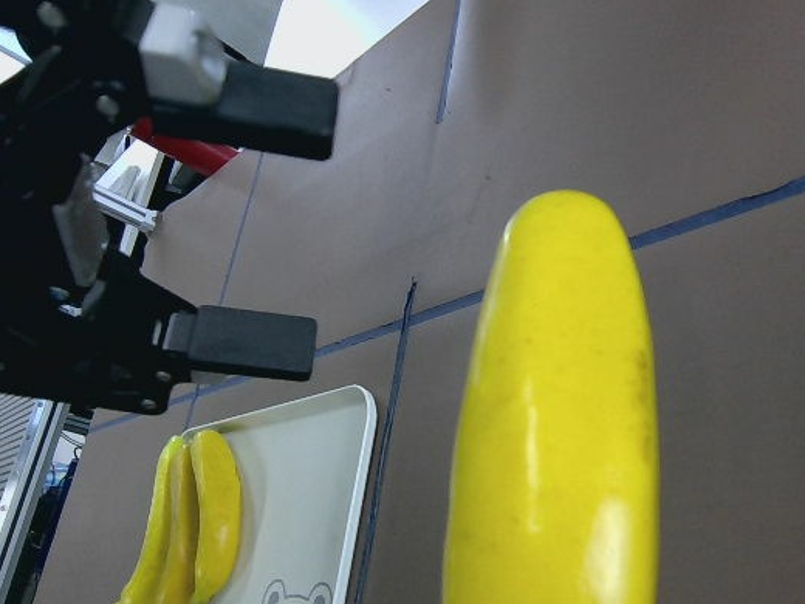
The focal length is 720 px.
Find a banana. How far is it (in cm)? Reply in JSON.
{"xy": [553, 505], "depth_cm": 12.9}
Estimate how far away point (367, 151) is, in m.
0.758
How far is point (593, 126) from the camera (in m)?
0.503
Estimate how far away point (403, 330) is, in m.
0.590
